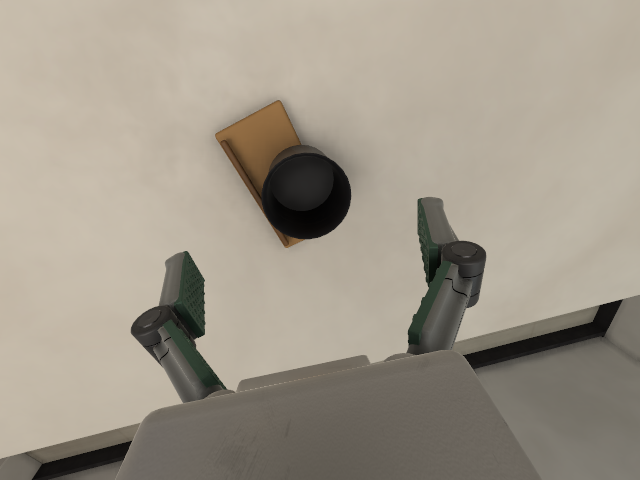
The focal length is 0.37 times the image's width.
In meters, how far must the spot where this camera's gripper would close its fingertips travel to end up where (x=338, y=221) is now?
0.137

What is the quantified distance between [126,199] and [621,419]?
8.209ft

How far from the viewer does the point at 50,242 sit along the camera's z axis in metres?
0.346

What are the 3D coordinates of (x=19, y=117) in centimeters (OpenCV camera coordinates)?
(-33.0, -13.4, 27.9)

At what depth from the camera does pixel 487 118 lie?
348mm

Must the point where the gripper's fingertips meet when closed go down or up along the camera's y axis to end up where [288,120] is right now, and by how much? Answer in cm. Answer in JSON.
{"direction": "up", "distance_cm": 14.4}

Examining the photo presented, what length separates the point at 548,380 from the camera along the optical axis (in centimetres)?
168.6

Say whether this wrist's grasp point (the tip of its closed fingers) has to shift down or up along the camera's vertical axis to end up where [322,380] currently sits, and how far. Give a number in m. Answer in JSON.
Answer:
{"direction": "down", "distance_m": 0.031}

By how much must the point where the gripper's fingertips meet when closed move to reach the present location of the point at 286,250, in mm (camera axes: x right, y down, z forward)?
(-44, 16, 243)

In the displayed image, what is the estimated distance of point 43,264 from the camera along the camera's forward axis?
35.9 centimetres

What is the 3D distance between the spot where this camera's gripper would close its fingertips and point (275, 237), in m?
0.238

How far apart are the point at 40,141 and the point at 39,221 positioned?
107mm

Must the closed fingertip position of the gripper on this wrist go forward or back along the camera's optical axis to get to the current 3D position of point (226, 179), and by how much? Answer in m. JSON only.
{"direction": "forward", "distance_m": 0.181}

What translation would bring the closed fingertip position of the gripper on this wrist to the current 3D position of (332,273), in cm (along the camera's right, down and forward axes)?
(3.0, 5.7, 27.6)

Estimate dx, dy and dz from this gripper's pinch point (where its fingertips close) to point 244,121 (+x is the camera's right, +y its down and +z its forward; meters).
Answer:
(-0.080, -0.140, 0.142)

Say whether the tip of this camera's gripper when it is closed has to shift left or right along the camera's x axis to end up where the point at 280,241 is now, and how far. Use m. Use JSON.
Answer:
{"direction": "left", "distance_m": 0.052}

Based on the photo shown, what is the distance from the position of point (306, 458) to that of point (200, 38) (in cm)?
35.9

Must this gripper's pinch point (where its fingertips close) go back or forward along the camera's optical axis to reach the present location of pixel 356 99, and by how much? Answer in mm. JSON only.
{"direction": "forward", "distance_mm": 158}

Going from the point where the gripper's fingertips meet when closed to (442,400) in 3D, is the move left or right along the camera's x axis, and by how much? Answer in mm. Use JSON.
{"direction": "right", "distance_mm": 33}

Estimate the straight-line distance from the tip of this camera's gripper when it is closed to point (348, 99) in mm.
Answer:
238
